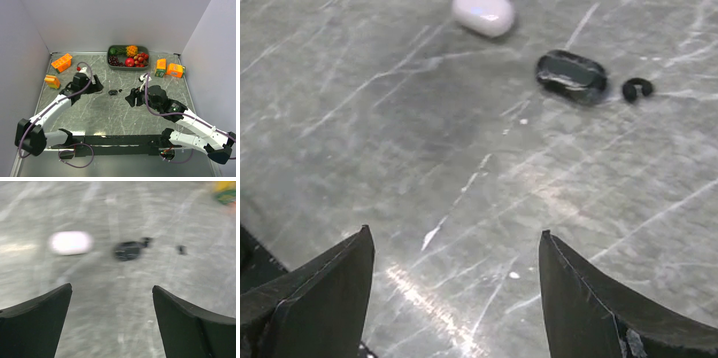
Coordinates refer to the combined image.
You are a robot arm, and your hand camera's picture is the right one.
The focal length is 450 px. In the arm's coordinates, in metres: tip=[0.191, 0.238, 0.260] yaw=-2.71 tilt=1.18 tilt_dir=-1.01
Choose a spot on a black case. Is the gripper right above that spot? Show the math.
Black case: at (571, 76)
Going straight down, the gripper lands at: (561, 291)
Error right in the image ≈ 0.022 m
Error up in the image ≈ 0.182 m
Image right, in the arm's axes = (cos(yaw), sin(yaw)) = (cos(-2.71), sin(-2.71)) = (-0.908, -0.418)
Image up, in the arm's axes = (-sin(yaw), cos(yaw)) = (0.418, -0.908)
Move = error right * image right + error up * image up = 0.022 * (-0.908, -0.418) + 0.182 * (0.418, -0.908) = (0.056, -0.174) m
New position = tip + move = (0.191, 0.238) + (0.056, -0.174) = (0.247, 0.064) m
Distance to move = sqrt(0.056^2 + (-0.174)^2) = 0.183 m
Lined up (within 0.02 m)? 0.183 >= 0.02, so no
